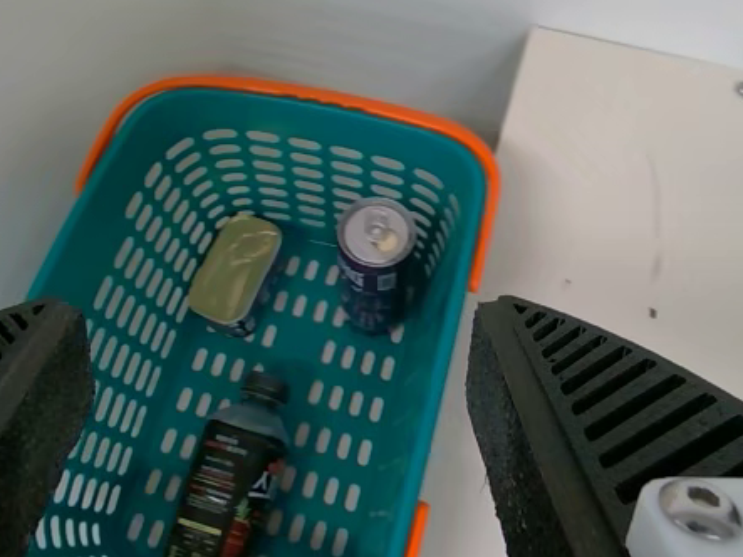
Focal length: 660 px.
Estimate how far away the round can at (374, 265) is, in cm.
48.0
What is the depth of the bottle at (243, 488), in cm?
49.3
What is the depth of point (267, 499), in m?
0.484
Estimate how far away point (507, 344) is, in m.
0.104
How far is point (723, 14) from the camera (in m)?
0.471
